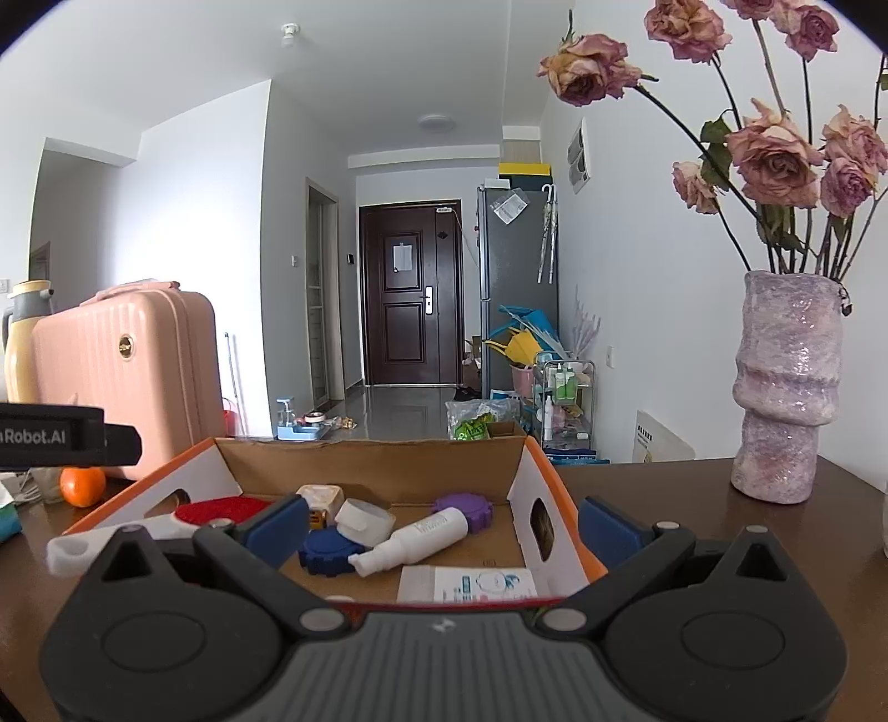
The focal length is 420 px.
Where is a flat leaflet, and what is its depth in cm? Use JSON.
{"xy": [472, 583], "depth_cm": 21.2}
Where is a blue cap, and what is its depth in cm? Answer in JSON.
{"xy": [328, 550], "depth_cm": 29.0}
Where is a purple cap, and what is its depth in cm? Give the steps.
Position in the image: (464, 509)
Edge pixels: (444, 496), (491, 522)
Size in the image = sqrt((491 - 444)^2 + (522 - 496)^2) = 54 px
Actual size: about 4.9 cm
Depth = focal length * actual size / size in the image = 420 * 4.9 / 54 = 38.1 cm
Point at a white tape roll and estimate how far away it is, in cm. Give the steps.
Position in the image: (364, 520)
Edge pixels: (338, 510), (389, 535)
Size in the image = sqrt((389 - 338)^2 + (535 - 510)^2) = 57 px
Actual size: about 4.4 cm
Depth = focal length * actual size / size in the image = 420 * 4.4 / 57 = 32.4 cm
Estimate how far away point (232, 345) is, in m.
2.575
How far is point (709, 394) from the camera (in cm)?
86.7
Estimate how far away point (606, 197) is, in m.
1.536
